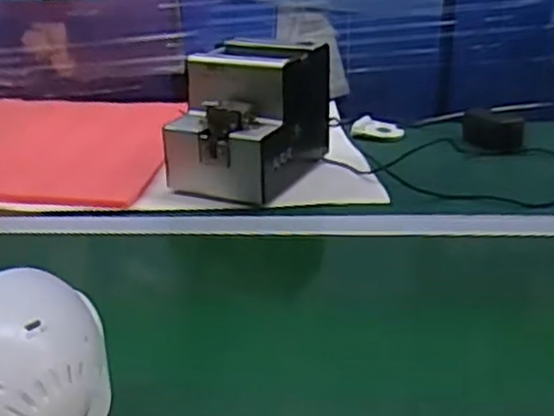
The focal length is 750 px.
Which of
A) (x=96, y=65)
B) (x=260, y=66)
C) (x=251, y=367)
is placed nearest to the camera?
(x=260, y=66)

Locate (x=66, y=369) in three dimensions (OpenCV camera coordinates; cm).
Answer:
(-11.4, 8.8, 40.0)

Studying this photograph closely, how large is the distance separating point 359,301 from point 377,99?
361 millimetres

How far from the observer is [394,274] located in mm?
1339

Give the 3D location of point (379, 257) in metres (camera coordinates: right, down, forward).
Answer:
(0.182, 0.088, 1.334)

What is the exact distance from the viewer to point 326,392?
1.32 meters

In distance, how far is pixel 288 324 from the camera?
51.91 inches

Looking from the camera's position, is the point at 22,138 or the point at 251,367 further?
the point at 251,367

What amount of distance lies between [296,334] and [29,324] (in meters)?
0.96

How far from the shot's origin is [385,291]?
133.7 cm

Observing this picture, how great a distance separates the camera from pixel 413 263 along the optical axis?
4.420 feet

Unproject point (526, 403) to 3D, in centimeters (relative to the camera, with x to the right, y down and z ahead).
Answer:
(43.8, 34.2, 133.1)

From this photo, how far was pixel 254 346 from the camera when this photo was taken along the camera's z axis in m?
1.31

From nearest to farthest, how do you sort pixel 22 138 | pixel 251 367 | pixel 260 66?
pixel 260 66, pixel 22 138, pixel 251 367

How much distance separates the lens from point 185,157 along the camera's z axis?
2.735 ft

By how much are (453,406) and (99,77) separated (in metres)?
0.84

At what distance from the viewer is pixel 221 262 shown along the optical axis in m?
1.29

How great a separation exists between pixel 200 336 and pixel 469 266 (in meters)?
0.50

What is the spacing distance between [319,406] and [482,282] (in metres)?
0.37

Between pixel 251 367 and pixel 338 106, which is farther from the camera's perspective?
pixel 251 367

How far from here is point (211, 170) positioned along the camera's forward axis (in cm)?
82.1

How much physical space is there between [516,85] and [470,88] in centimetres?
7.0
